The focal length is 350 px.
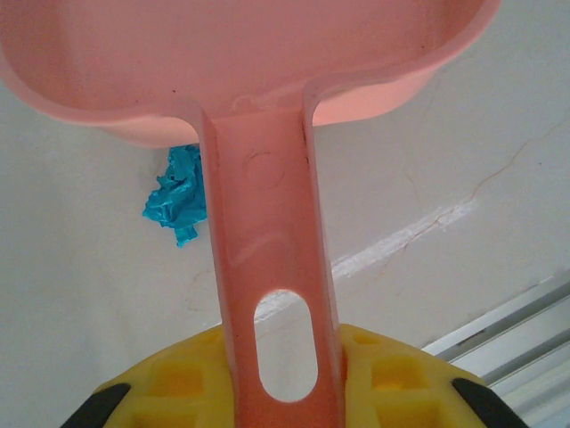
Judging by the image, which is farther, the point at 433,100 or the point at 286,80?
the point at 433,100

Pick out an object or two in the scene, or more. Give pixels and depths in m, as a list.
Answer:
- pink dustpan (267, 241): 0.082 m

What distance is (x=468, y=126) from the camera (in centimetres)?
19.7

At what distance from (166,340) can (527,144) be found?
0.235 meters

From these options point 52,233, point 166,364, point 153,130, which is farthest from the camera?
point 52,233

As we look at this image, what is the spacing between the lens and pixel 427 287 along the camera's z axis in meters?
0.208

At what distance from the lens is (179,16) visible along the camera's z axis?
122mm

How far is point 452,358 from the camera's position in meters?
0.218

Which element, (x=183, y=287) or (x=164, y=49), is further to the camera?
(x=183, y=287)

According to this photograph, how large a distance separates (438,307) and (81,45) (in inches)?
8.62

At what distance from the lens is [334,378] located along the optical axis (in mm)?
72

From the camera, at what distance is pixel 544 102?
0.659 ft

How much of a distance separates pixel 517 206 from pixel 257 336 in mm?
172

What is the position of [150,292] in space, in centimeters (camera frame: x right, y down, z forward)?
(-7.3, 4.3, 18.8)

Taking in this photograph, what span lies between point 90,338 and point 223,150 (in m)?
0.160

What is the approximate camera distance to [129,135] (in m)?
0.095

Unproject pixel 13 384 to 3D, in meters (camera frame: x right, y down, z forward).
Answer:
(-0.145, 0.092, 0.186)

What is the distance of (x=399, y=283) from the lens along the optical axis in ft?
0.673
